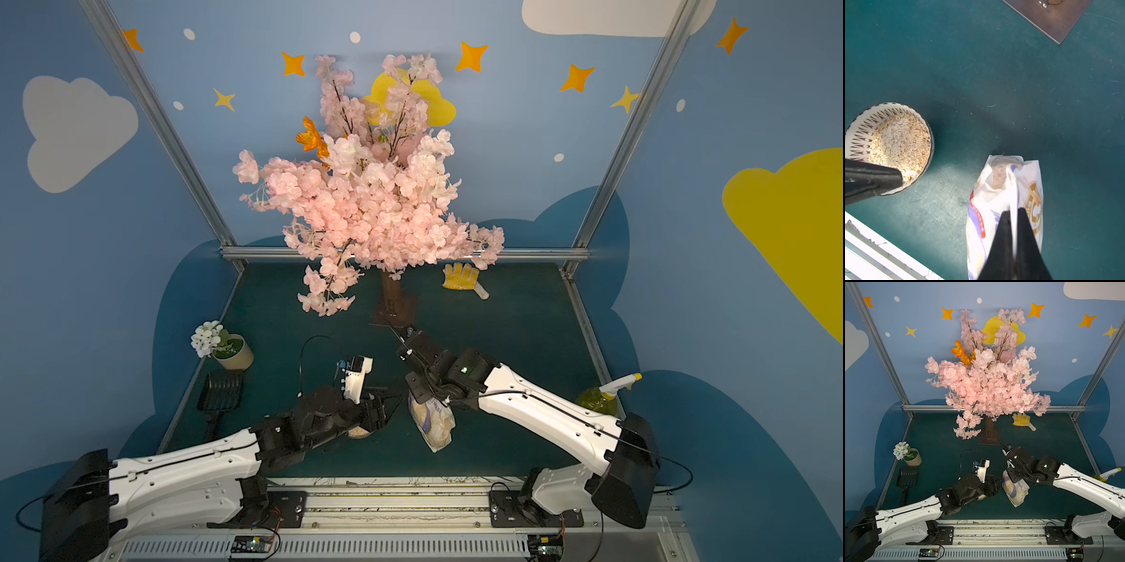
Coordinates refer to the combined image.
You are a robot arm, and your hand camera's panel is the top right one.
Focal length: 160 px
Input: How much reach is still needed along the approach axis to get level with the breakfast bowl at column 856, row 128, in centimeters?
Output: 12.8 centimeters
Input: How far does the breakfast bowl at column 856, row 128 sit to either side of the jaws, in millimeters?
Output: left: 206 millimeters
